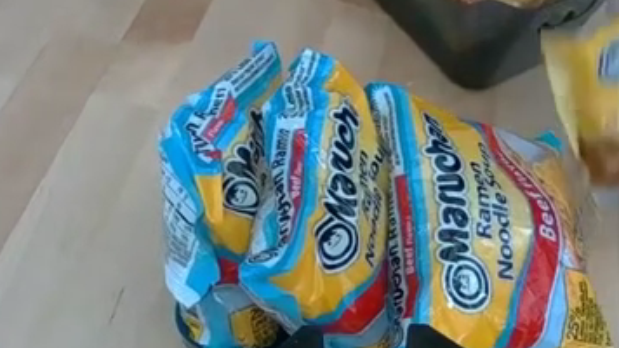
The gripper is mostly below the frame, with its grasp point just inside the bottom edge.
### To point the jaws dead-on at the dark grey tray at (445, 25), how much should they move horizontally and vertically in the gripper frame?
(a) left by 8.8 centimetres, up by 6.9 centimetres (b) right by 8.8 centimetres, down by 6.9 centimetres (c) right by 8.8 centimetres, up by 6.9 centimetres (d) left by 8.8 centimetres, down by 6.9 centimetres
c

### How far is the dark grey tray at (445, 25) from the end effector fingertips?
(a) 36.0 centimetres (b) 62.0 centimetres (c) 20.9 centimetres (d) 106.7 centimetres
a

